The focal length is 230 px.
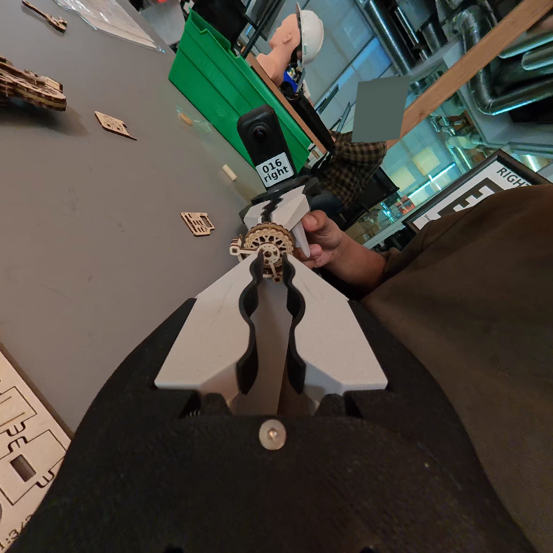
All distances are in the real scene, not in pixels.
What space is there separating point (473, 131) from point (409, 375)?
5.316m

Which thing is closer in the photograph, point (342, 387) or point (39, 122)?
point (342, 387)

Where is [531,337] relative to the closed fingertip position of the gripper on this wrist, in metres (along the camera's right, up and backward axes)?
(0.181, -0.058, -0.012)

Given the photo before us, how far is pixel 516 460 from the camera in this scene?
0.131m

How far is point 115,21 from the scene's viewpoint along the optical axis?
0.387 metres

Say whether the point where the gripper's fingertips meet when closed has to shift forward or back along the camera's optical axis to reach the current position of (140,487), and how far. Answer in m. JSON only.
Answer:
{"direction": "back", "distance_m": 0.110}

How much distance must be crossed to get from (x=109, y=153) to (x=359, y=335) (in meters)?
0.257

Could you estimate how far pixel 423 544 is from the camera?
37mm

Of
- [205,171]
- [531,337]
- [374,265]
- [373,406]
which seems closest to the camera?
[373,406]

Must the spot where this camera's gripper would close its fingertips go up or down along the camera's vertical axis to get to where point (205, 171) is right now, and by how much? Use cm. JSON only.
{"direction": "up", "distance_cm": 13.1}

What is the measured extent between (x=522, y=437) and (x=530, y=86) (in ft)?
12.722

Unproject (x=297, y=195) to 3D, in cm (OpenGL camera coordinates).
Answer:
(1.8, 7.0, -20.0)

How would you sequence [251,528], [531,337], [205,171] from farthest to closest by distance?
1. [205,171]
2. [531,337]
3. [251,528]

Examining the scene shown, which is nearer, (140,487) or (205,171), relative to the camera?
(140,487)

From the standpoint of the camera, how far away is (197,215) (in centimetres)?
24.8

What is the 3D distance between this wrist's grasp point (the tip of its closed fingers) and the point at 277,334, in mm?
114

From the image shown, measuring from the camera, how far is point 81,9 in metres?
0.321

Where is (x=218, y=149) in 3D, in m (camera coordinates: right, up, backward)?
(-0.101, 0.219, -0.402)

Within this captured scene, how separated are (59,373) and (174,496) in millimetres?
106

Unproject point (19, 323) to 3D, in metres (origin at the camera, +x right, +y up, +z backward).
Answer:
(-0.120, -0.022, -0.108)

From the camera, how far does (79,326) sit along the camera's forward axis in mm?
124

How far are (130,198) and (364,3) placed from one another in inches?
254.55

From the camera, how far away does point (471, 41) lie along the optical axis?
2.671 meters

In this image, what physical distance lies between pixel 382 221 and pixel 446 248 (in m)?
4.605

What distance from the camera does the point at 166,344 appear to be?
7.5 cm

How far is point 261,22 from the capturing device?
987 millimetres

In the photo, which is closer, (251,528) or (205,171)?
(251,528)
